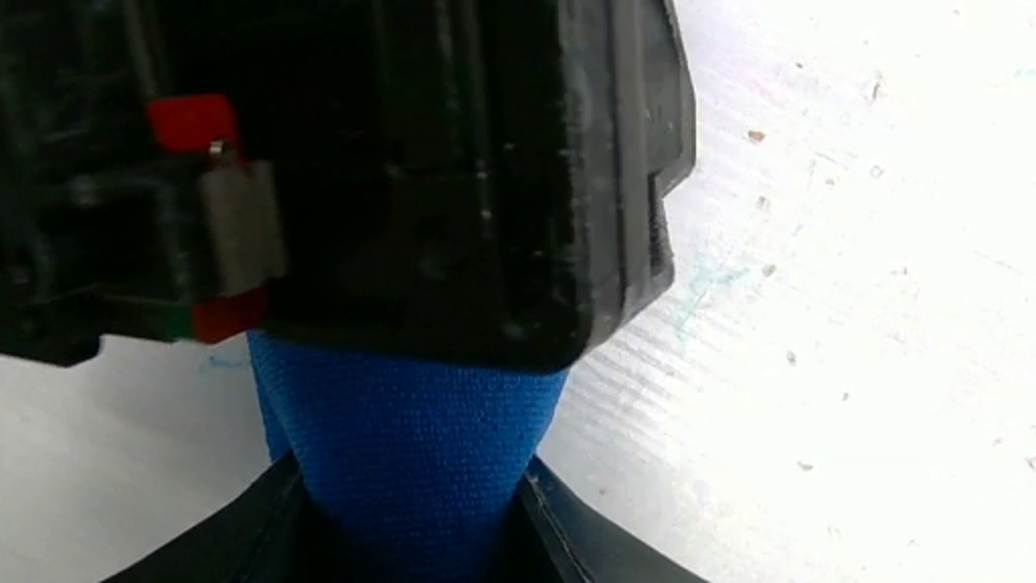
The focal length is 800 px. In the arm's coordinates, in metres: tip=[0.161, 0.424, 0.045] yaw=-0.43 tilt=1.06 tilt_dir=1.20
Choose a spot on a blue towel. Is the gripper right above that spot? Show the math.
Blue towel: at (415, 452)
Where the gripper would land: (413, 460)
Offset right in the picture ≈ 0.005 m
Offset up in the picture ≈ -0.001 m
Picture right, in the arm's axes = (cos(yaw), sin(yaw)) = (cos(-0.43), sin(-0.43)) = (0.909, -0.417)
Picture up, in the arm's axes = (-sin(yaw), cos(yaw)) = (0.417, 0.909)
Move = offset right × picture right + offset up × picture up = 0.005 × (0.909, -0.417) + (-0.001) × (0.417, 0.909) = (0.004, -0.003) m
Goal = tip + move = (0.161, 0.424) + (0.004, -0.003) = (0.165, 0.421) m
Length of the move = √(0.004² + (-0.003)²) = 0.005 m
Lined up (within 0.02 m)? 0.005 < 0.02, so yes
